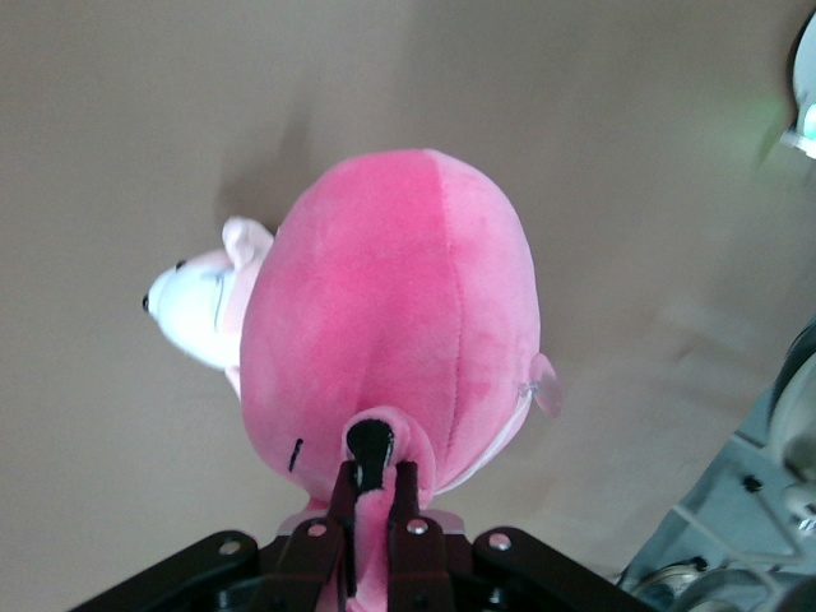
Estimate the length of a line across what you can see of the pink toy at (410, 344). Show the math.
Actual span ≈ 13.0 cm
Edge pixels: (255, 448), (532, 264)
Apparent span = √((532 - 255)² + (448 - 264)²) = 333 px
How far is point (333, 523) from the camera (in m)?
0.120
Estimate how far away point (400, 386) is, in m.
0.166
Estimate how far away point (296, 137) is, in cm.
50.4
